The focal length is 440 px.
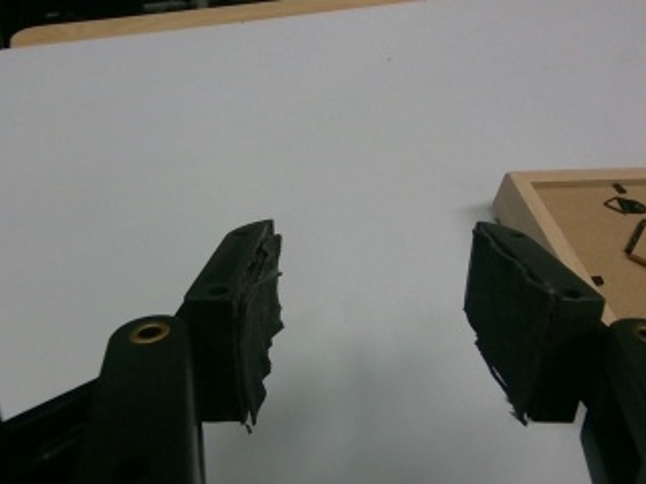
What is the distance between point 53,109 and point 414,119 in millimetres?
247

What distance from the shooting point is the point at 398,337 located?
0.624 ft

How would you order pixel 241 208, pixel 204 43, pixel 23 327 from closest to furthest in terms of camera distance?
pixel 23 327 < pixel 241 208 < pixel 204 43

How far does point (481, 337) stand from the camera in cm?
9.7

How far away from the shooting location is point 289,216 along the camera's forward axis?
9.40 inches

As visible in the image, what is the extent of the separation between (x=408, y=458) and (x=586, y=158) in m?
0.234

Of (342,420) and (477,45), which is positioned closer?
(342,420)

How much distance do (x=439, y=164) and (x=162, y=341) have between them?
0.774 feet

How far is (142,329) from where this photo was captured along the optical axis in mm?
72

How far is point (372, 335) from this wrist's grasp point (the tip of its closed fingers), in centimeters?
8.5

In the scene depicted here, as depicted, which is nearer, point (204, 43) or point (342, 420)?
point (342, 420)

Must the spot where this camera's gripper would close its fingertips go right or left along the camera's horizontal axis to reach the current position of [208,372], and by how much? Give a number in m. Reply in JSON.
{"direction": "left", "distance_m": 0.032}

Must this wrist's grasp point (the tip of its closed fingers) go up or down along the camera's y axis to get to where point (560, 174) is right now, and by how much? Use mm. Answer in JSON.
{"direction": "up", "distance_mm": 44}

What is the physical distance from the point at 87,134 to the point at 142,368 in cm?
26.7

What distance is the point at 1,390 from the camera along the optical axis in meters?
0.169

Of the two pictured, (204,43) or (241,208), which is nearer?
(241,208)

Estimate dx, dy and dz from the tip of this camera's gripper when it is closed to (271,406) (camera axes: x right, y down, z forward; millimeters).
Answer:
(-32, 56, 55)

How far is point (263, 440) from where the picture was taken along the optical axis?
0.524 feet

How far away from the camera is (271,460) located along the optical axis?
15.5cm

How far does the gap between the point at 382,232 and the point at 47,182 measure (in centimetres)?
19.1

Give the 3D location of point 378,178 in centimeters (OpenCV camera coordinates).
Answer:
(3.4, -3.8, 26.3)

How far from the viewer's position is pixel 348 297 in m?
0.204

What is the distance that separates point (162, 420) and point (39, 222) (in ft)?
0.717

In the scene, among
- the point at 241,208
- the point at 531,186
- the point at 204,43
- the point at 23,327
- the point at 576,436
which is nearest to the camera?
the point at 576,436

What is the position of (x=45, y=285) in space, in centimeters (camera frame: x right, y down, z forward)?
(-12.7, 2.0, 20.3)

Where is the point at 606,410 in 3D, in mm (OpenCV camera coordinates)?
(45, 27, 68)

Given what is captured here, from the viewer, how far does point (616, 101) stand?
0.336m
